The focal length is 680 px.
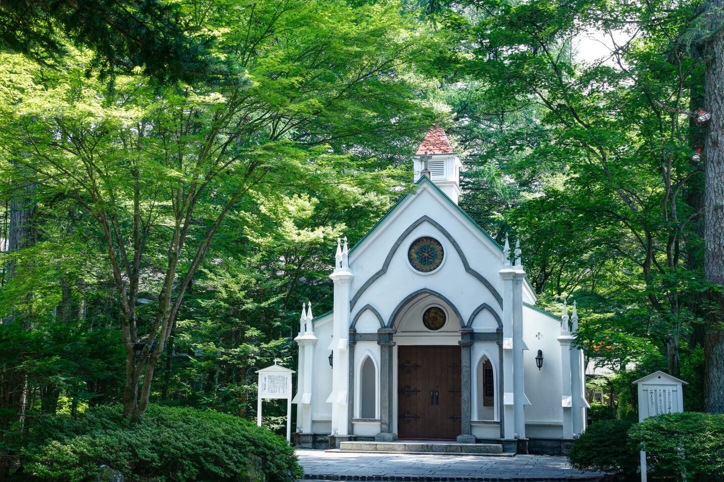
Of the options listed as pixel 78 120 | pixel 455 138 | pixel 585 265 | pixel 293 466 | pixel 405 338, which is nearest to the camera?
pixel 78 120

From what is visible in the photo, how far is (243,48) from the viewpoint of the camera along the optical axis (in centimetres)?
1155

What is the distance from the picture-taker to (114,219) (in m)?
12.1

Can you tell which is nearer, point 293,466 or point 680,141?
point 293,466

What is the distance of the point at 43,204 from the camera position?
1446cm

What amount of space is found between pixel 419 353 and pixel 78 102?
13.4 m

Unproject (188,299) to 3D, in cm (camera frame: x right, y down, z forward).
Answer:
(-639, 214, 2498)

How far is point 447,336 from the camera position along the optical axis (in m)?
20.6

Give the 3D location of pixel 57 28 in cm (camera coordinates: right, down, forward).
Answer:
(-426, -296, 948)

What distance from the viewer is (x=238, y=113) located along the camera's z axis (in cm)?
1281

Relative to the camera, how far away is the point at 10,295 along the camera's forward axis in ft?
42.5

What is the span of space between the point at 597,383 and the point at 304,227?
1352cm

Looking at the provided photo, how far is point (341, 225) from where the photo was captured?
23156mm

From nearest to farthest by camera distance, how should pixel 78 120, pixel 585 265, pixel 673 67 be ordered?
1. pixel 78 120
2. pixel 673 67
3. pixel 585 265

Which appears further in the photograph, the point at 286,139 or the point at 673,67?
the point at 673,67

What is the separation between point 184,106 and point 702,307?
958 cm

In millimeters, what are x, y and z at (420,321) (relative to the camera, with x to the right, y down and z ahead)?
(1791, 2471, 20938)

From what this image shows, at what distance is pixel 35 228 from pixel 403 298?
10.00 metres

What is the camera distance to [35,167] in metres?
10.9

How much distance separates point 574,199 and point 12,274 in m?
13.1

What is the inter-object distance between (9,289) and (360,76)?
7.75 m

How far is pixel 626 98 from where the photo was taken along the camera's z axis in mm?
15062

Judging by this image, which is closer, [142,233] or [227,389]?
[142,233]
